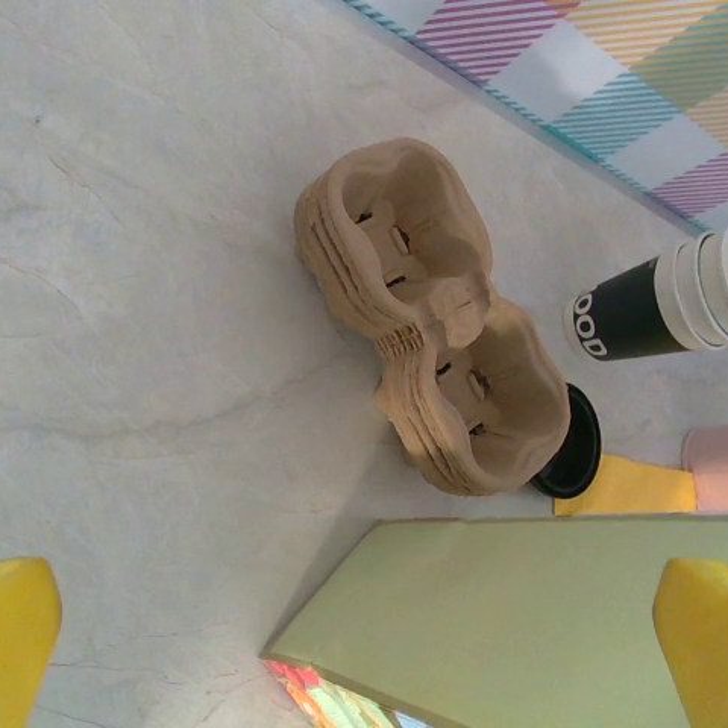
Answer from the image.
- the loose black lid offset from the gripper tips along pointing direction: 323 mm
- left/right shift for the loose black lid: Right 179 mm
